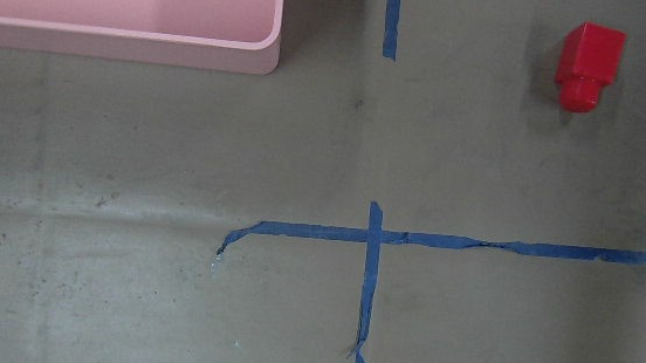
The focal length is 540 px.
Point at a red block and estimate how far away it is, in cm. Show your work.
Pixel: (589, 60)
Endpoints: (576, 111), (599, 25)
Apparent size = √((599 − 576)² + (111 − 25)²) = 89 px
Actual size ≈ 6.0 cm
Depth = focal length × actual size ÷ apparent size = 540 × 6.0 ÷ 89 = 36.4 cm
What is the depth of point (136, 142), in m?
0.406
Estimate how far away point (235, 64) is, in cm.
36.9
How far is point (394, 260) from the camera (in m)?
0.420
